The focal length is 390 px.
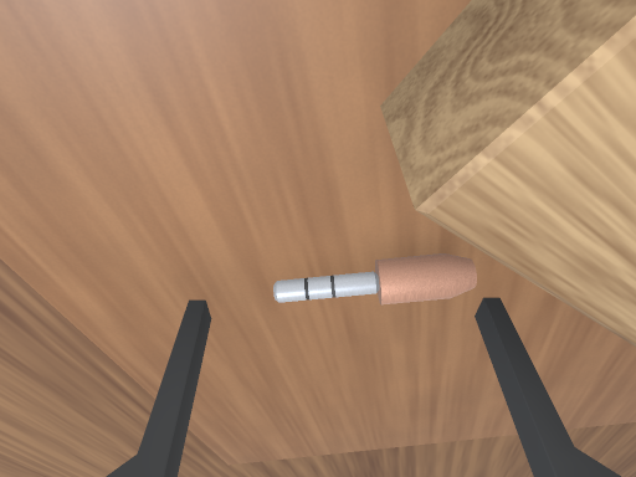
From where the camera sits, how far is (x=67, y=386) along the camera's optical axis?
169mm

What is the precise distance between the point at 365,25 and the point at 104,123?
0.06m

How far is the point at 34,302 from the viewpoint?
0.421ft

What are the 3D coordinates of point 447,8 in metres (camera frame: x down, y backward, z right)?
(-0.041, -0.071, 0.023)

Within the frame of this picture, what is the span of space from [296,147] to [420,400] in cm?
14.6

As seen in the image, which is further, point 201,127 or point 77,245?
point 77,245

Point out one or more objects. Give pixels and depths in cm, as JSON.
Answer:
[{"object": "plug", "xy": [389, 281], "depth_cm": 10.7}]

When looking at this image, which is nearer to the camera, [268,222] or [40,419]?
[268,222]

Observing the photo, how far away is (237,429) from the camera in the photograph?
0.20 metres

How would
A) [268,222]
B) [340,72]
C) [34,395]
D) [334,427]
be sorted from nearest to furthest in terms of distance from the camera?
[340,72]
[268,222]
[34,395]
[334,427]

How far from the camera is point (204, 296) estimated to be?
0.12 m

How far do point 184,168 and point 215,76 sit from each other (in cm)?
2.4

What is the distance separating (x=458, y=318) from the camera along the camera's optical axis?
0.14 m

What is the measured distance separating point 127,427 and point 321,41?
0.21 metres

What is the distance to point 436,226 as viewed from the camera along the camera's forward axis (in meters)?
0.11

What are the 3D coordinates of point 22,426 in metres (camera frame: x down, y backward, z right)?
(0.093, -0.195, -0.146)

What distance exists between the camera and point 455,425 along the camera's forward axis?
0.21 meters

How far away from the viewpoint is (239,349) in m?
0.15
